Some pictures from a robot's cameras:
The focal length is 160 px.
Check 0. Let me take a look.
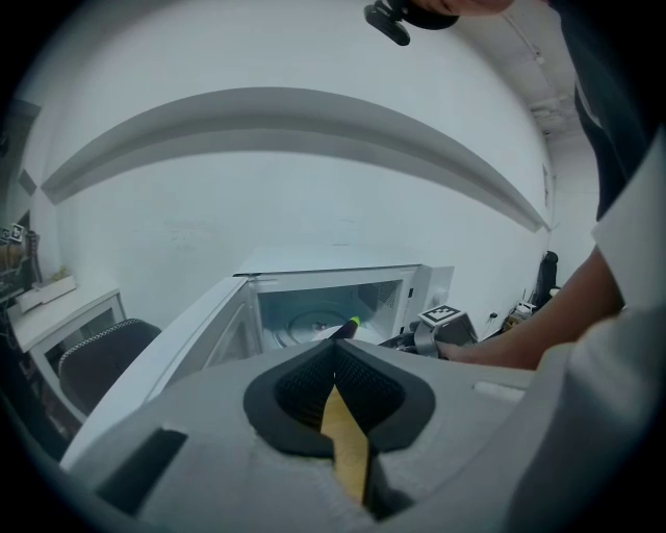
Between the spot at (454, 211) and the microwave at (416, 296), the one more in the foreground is the microwave at (416, 296).
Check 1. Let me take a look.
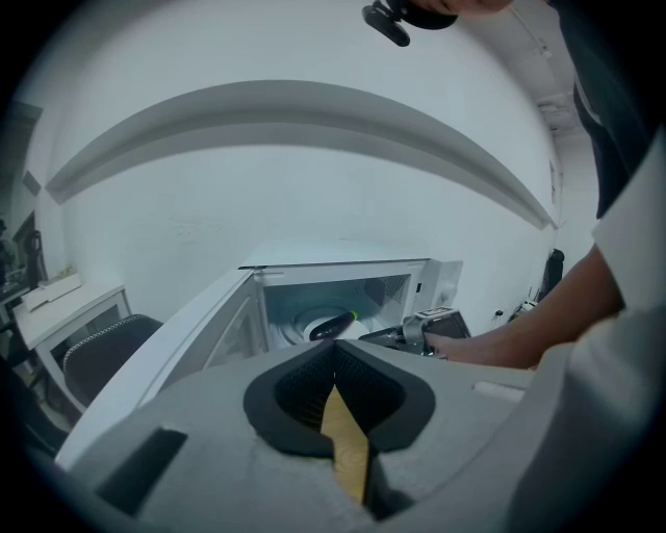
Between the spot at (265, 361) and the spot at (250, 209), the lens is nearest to the spot at (265, 361).
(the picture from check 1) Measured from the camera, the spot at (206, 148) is forty-two centimetres away.
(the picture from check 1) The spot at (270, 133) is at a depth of forty-seven centimetres.
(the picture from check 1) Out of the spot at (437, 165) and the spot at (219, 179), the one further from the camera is the spot at (437, 165).
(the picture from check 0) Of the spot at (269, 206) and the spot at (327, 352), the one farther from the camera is the spot at (269, 206).
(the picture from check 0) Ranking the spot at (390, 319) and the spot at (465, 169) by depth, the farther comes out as the spot at (465, 169).
